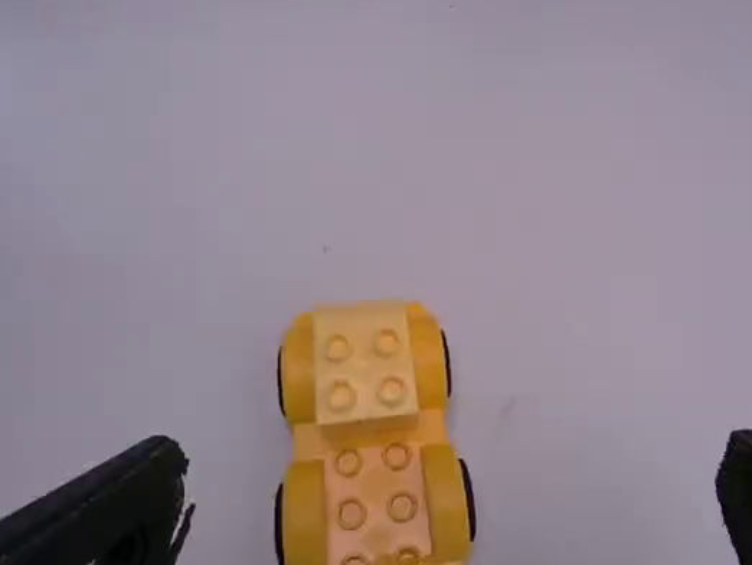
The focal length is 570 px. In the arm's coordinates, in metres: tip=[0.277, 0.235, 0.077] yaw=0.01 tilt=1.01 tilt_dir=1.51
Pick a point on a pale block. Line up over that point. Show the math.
Pale block: pixel (365, 363)
Spot straight below the gripper: (425, 532)
Error right in the picture: about -0.022 m
Error up in the picture: about 0.048 m
Picture right, in the arm's axes = (cos(yaw), sin(yaw)) = (cos(0.01), sin(0.01)) = (1.000, 0.010)
Picture up, in the arm's axes = (-sin(yaw), cos(yaw)) = (-0.010, 1.000)
Move = error right * picture right + error up * picture up = -0.022 * (1.000, 0.010) + 0.048 * (-0.010, 1.000) = (-0.022, 0.048) m
Target = tip + move = (0.277, 0.235) + (-0.022, 0.048) = (0.255, 0.283) m
Length of the move = sqrt((-0.022)^2 + 0.048^2) = 0.053 m
Lined up before the move (within 0.02 m)? 0.053 >= 0.02, so no
